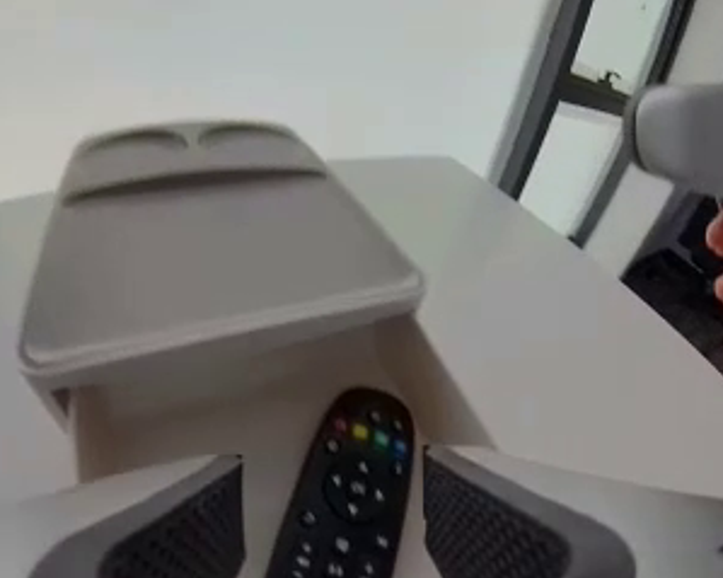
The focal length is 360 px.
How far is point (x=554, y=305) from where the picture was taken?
Around 336 millimeters.

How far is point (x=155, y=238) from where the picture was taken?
Around 171 millimeters.

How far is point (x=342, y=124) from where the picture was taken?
Around 839 millimeters.

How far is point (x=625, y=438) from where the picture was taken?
Around 233 millimeters.

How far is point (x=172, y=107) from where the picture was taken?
Around 621 millimeters.

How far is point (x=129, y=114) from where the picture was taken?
Around 585 millimeters.

